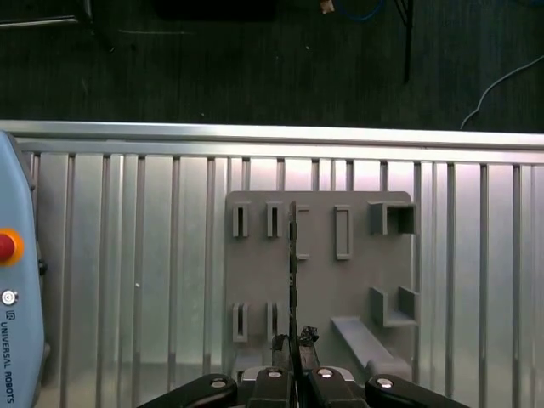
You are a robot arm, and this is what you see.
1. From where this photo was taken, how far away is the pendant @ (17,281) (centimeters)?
Close to 32.8 centimeters.
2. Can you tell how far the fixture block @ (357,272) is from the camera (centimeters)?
Looks like 37.7 centimeters.
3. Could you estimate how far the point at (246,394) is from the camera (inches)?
4.0 inches, roughly.
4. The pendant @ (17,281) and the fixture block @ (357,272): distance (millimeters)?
roughly 350 millimeters
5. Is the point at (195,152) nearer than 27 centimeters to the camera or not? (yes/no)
no
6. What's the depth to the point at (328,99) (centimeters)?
It's roughly 117.9 centimeters from the lens.
